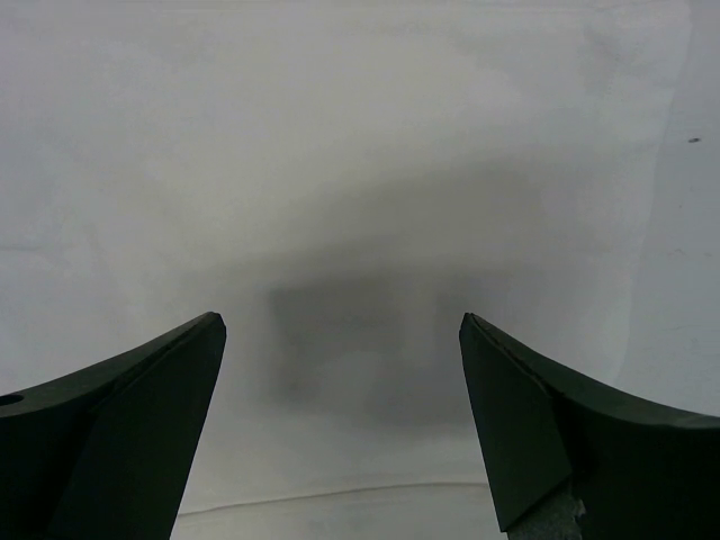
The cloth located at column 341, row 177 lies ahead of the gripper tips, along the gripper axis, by 6.6 cm.
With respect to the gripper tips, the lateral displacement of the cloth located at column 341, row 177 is 0.2 cm left.
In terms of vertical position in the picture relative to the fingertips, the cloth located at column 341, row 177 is further up.
